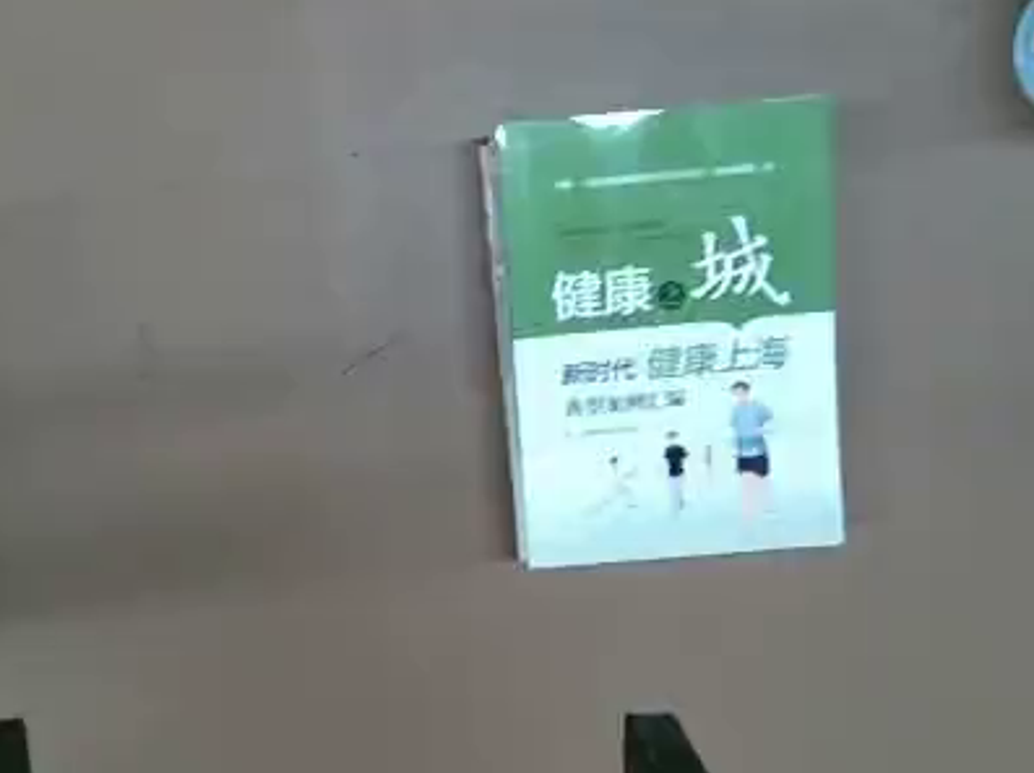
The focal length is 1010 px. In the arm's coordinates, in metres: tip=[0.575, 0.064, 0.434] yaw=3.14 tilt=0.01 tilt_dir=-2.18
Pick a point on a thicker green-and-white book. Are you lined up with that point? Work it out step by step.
Thicker green-and-white book: at (668, 329)
Where the gripper would land: (376, 382)
Gap right in the image ≈ 0.155 m
Gap up in the image ≈ 0.032 m
Image right, in the arm's axes = (cos(yaw), sin(yaw)) = (cos(3.14), sin(3.14)) = (-1.000, 0.002)
Image up, in the arm's axes = (-sin(yaw), cos(yaw)) = (-0.002, -1.000)
Move = gap right × image right + gap up × image up = 0.155 × (-1.000, 0.002) + 0.032 × (-0.002, -1.000) = (-0.155, -0.032) m
Target = tip + move = (0.575, 0.064) + (-0.155, -0.032) = (0.420, 0.032) m
Distance to move = √((-0.155)² + (-0.032)²) = 0.158 m
Lined up (within 0.02 m)? 0.158 ≥ 0.02, so no
